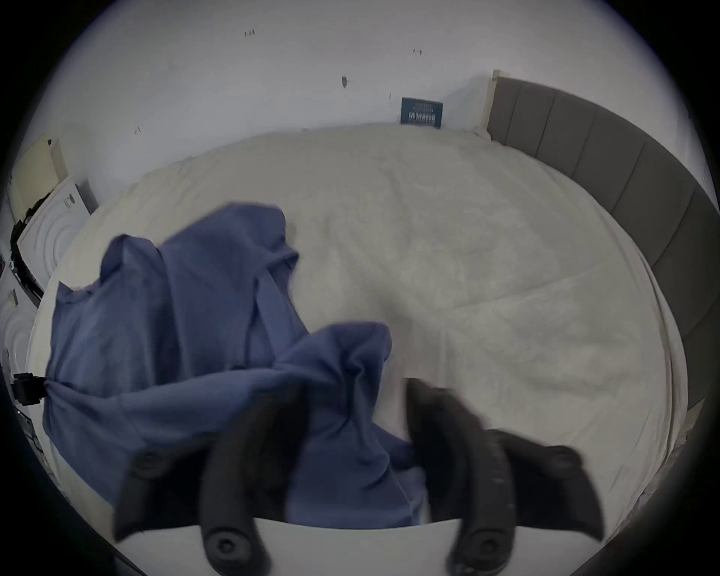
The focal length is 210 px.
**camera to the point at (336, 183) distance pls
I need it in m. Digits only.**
0.304

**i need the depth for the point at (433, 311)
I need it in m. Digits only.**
0.178

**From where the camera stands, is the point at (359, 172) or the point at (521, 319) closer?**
point at (521, 319)

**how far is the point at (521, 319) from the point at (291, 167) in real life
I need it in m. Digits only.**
0.436

